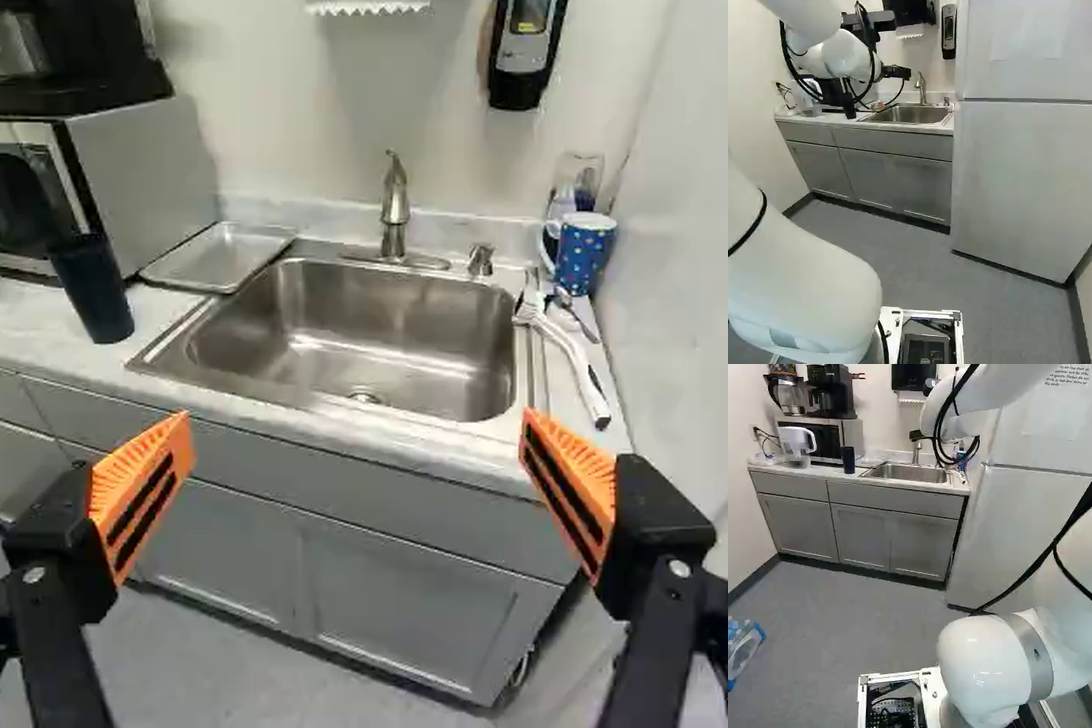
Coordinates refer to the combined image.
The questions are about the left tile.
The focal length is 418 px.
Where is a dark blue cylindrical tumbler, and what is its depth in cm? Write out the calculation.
Pixel: (95, 289)
Edges: (72, 238), (119, 340)
Apparent size = sqrt((119 - 72)**2 + (340 - 238)**2) = 112 px
True size ~ 17.9 cm
Distance from the camera = focal length * true size / apparent size = 418 * 17.9 / 112 = 66.8 cm
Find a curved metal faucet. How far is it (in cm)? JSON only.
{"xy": [393, 204], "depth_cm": 88.1}
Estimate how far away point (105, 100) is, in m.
0.769
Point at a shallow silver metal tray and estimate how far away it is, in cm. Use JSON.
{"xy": [218, 257], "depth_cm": 98.2}
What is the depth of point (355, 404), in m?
0.591
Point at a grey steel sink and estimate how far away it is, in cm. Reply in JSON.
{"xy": [380, 335], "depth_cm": 100.7}
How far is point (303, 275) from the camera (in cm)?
100.6
